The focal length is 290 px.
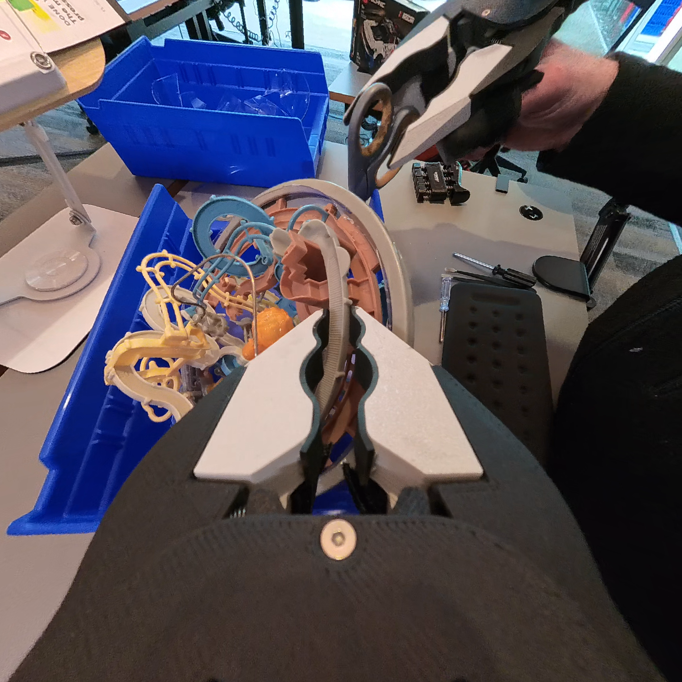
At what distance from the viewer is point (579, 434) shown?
0.701 ft

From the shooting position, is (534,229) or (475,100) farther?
(534,229)

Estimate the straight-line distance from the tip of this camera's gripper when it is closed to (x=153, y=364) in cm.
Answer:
11.6

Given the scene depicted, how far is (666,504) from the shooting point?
0.473 ft

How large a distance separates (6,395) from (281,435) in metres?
0.361

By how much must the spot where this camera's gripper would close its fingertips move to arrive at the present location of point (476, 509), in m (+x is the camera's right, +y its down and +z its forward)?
(0.027, 0.049, -0.095)

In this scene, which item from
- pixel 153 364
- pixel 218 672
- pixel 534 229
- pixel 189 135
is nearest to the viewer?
pixel 218 672

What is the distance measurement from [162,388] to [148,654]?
0.142m

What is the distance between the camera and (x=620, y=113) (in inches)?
9.30

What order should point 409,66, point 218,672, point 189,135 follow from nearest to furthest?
point 218,672
point 409,66
point 189,135

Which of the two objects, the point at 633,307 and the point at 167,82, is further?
the point at 167,82

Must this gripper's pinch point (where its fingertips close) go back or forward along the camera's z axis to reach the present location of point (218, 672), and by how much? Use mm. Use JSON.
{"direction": "back", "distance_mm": 115}

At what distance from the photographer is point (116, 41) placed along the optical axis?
1543 millimetres

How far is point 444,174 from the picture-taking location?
0.456 metres

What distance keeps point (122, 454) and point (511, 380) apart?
1.080ft

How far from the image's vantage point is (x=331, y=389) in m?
0.133

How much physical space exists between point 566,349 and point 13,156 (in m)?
3.407

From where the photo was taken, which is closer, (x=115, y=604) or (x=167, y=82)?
(x=115, y=604)

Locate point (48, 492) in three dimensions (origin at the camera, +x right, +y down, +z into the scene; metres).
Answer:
(-0.159, 0.082, 0.156)

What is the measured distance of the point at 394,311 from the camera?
0.462ft

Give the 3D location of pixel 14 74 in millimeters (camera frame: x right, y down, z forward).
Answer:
(-240, -197, 211)

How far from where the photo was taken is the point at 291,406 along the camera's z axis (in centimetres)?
8.0

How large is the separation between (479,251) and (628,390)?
26.3 cm

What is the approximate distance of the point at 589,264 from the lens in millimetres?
400

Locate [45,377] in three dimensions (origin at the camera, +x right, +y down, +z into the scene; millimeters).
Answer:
(-290, 36, 281)

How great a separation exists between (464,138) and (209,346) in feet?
0.779

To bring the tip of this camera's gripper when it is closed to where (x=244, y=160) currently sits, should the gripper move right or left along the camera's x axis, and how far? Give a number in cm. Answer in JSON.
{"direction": "left", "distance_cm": 13.5}
